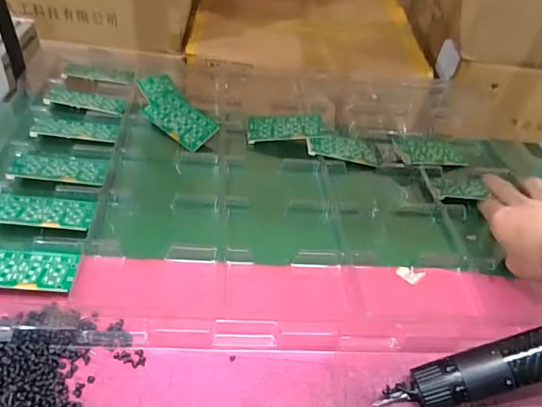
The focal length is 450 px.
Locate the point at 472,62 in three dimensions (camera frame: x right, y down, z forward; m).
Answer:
(0.449, -0.315, 1.041)

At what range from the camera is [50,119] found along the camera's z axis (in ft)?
1.73

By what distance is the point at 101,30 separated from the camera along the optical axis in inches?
36.82

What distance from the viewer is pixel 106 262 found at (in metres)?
0.39

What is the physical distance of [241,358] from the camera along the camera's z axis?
1.153 ft

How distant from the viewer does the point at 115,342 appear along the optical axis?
0.34 m

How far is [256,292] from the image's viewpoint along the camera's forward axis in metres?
0.40

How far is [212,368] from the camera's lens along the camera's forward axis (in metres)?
0.34

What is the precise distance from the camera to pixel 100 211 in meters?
0.43

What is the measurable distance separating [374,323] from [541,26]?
2.878ft

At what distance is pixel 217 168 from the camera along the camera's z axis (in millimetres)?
515

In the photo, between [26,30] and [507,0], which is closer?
[26,30]

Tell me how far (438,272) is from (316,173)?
0.551 feet

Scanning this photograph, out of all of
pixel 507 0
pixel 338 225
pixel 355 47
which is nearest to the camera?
pixel 338 225

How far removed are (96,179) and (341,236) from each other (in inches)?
10.12

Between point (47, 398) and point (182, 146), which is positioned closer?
point (47, 398)

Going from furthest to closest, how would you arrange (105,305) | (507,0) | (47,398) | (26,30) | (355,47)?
(355,47) → (507,0) → (26,30) → (105,305) → (47,398)

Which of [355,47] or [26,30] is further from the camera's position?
[355,47]

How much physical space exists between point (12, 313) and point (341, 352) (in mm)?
262

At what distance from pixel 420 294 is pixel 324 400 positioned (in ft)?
0.47

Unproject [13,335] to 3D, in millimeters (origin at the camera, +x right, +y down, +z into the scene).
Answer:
(-195, 99, 334)

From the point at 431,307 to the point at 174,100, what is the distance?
1.235 feet

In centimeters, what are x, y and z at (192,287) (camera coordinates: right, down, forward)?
(-6.8, 7.3, 39.1)
